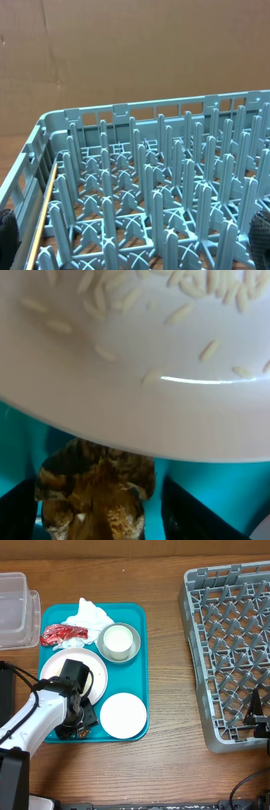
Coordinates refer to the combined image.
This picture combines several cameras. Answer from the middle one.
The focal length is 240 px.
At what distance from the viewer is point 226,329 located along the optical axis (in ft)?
0.224

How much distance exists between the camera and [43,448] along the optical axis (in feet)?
0.274

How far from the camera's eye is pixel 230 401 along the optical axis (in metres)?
0.073

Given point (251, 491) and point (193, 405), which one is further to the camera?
point (251, 491)

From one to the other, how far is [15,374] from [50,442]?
1.41 inches

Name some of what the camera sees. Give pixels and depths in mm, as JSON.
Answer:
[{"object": "plate", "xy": [160, 405], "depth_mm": 69}, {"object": "brown food chunk", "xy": [96, 490], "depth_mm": 74}]

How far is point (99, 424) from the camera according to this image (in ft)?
0.195

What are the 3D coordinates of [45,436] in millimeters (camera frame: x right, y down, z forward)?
(-31, 11, 81)

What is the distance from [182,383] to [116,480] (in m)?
0.035

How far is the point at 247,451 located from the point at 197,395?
1.9 cm

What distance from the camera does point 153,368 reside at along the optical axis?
7.1cm

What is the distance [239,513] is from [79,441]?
0.258 ft

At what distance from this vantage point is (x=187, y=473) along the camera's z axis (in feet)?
0.316

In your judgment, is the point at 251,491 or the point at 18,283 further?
the point at 251,491

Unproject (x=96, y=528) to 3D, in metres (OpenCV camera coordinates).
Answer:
(-0.012, 0.038, 0.073)

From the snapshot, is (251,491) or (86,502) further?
(251,491)

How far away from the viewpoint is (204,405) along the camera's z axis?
7.2 cm

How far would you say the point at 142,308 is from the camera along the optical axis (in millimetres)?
63
